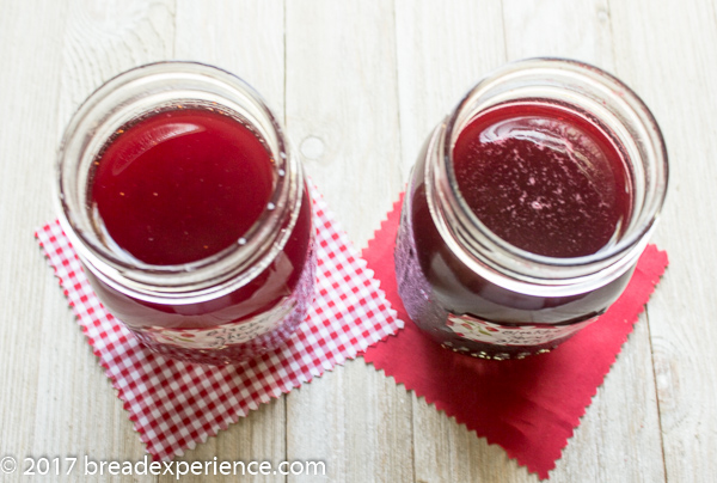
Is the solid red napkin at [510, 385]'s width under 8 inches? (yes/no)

yes

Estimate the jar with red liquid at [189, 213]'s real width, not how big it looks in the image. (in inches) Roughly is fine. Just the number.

3

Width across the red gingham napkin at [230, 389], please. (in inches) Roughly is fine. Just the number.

5

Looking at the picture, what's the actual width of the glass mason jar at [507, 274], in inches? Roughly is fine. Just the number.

3

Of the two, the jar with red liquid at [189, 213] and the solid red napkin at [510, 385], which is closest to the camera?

jar with red liquid

